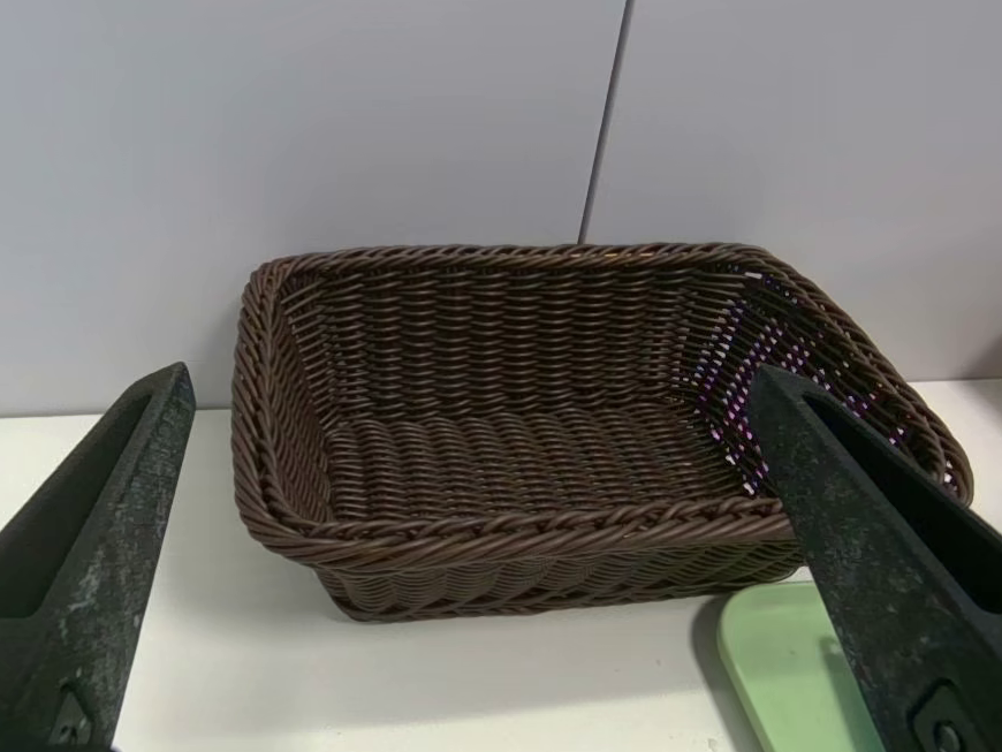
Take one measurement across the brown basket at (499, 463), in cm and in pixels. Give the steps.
Real size ≈ 30.1 cm
Edge pixels: (232, 443), (922, 402)
Size in pixels = √((922 − 232)² + (443 − 402)²) = 691 px
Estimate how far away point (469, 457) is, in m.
0.422
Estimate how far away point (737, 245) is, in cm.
42.0
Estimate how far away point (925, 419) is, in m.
0.320
